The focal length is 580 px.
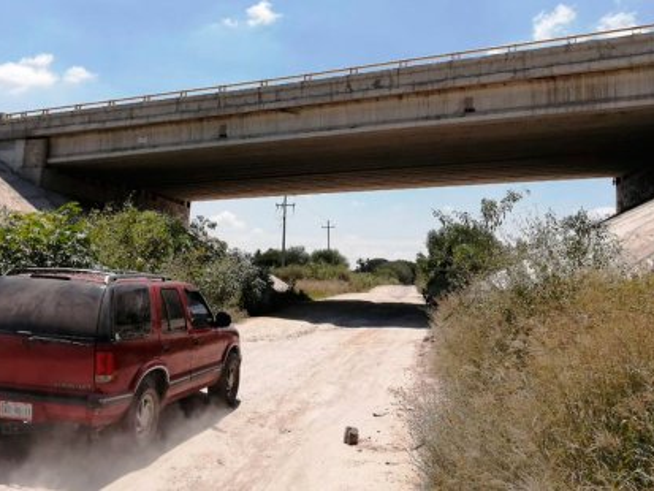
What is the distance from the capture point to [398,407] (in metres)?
8.36

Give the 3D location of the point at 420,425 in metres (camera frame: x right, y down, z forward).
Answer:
(0.89, 1.73, 5.68)

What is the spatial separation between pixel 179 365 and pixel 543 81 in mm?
17515

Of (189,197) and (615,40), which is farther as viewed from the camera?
(189,197)

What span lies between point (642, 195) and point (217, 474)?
26964 millimetres

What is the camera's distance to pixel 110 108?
27.1 metres

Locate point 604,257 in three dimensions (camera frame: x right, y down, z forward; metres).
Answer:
(4.63, 0.20, 10.19)

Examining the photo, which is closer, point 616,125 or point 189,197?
point 616,125

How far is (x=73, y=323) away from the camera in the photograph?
514 centimetres

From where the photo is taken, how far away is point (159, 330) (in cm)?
613

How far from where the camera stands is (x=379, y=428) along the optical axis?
735 cm

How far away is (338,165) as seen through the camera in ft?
92.1

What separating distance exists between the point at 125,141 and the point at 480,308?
70.1 ft

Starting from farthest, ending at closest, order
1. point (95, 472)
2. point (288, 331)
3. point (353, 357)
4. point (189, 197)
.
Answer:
1. point (189, 197)
2. point (288, 331)
3. point (353, 357)
4. point (95, 472)

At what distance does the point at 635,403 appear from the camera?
3758 millimetres

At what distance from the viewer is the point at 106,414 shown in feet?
16.5

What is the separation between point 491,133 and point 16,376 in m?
20.1

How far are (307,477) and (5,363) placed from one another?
9.80ft

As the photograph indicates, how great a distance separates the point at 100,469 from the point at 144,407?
2.50ft

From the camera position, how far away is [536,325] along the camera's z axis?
7.31 metres

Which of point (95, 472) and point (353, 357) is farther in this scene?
point (353, 357)

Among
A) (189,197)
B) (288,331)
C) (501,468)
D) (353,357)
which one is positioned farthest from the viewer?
(189,197)

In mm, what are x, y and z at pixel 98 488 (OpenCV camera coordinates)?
(-1940, 2068, 4820)
